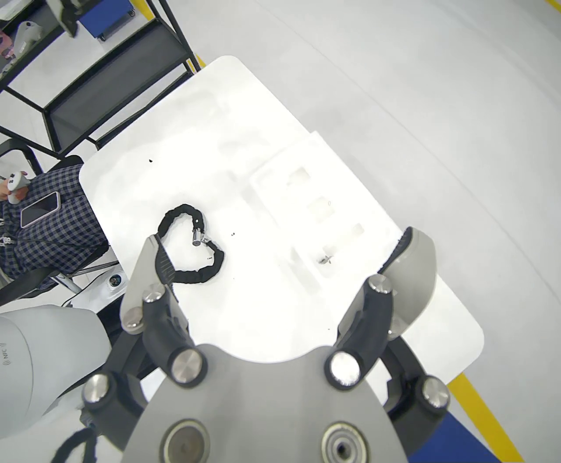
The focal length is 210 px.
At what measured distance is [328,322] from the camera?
454mm

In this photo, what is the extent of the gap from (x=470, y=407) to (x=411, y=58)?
6.590 ft

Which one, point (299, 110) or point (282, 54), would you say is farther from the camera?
point (282, 54)

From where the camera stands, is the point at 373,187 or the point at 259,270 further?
the point at 373,187

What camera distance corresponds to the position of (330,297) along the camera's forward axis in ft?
1.514

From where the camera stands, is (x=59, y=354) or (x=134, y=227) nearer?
(x=59, y=354)

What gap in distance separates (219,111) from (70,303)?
980 mm

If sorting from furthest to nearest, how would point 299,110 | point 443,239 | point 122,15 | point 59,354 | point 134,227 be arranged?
point 122,15 > point 299,110 > point 443,239 > point 134,227 > point 59,354

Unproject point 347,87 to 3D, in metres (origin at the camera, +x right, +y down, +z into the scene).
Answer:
(0.466, -0.854, 1.255)

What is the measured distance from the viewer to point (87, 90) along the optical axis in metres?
0.973

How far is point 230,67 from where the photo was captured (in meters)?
0.594

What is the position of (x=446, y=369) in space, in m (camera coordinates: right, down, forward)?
(0.371, 0.309, 0.404)

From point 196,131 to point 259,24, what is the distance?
4.995 feet

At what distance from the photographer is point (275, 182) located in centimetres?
48.2

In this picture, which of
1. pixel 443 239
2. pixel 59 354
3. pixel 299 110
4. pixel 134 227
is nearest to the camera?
pixel 59 354

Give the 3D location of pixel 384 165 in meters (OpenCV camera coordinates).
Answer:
(0.618, -0.329, 1.127)

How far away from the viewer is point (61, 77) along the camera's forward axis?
5.273 feet

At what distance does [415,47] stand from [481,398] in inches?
81.62

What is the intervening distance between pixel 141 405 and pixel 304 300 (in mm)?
431

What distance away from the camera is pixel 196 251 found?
51.2 cm

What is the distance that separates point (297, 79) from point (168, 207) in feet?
4.139

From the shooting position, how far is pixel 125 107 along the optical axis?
136.4 cm

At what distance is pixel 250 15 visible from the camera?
1490mm
